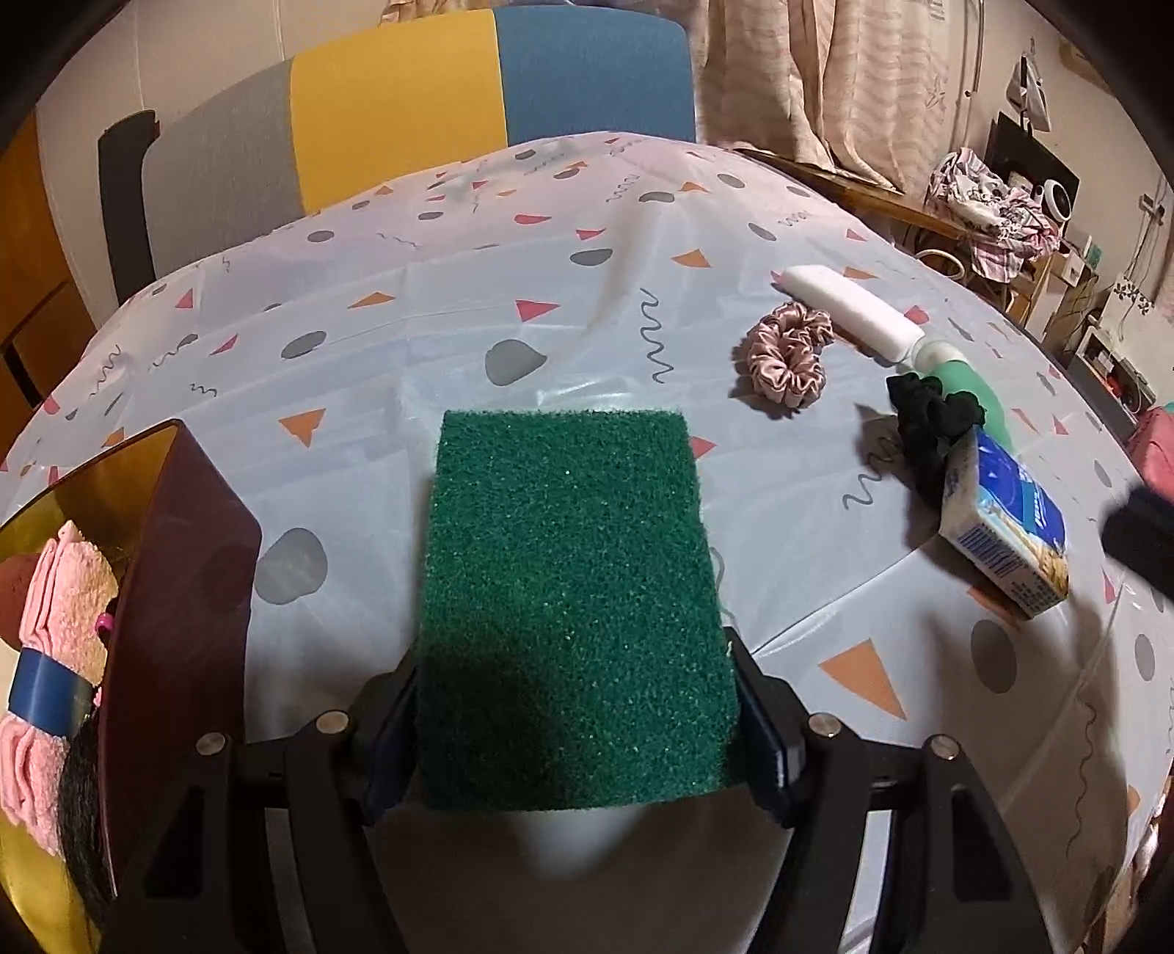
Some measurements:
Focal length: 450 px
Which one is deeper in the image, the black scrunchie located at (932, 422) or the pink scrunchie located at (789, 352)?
the pink scrunchie
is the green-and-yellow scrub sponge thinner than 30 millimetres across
nope
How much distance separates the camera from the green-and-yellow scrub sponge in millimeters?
about 93 millimetres
